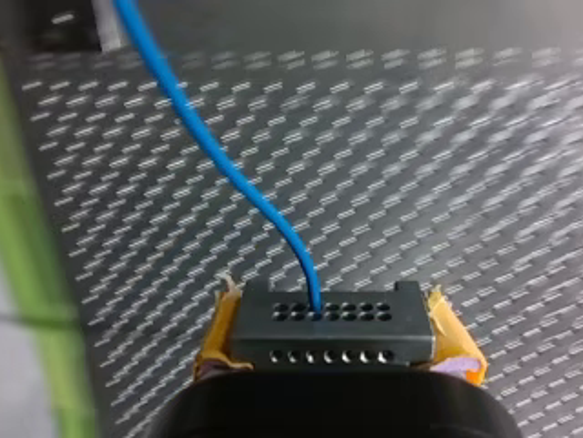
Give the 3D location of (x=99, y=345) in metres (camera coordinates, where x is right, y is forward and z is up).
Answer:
(-0.153, 0.446, -0.101)

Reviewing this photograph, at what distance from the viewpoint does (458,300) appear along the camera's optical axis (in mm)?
359

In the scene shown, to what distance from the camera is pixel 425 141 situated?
1.057 feet

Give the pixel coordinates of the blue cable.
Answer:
(208,152)

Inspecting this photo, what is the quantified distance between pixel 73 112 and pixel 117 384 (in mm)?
225

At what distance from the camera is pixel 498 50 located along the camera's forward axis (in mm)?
294

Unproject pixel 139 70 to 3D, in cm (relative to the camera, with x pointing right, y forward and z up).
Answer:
(-9.3, 34.5, 9.1)

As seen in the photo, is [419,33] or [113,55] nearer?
[419,33]

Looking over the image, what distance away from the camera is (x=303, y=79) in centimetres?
32.5

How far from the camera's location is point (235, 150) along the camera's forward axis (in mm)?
352

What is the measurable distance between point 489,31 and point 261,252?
196 millimetres

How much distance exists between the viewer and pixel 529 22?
0.286m

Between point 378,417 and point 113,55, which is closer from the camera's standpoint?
point 378,417

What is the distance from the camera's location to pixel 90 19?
33.5cm

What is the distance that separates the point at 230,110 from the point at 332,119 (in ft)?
0.209

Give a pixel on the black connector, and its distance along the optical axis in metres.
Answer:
[330,322], 0.115 metres

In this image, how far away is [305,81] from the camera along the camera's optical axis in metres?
0.325

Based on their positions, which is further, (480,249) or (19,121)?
(19,121)

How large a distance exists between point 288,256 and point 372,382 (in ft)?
0.963
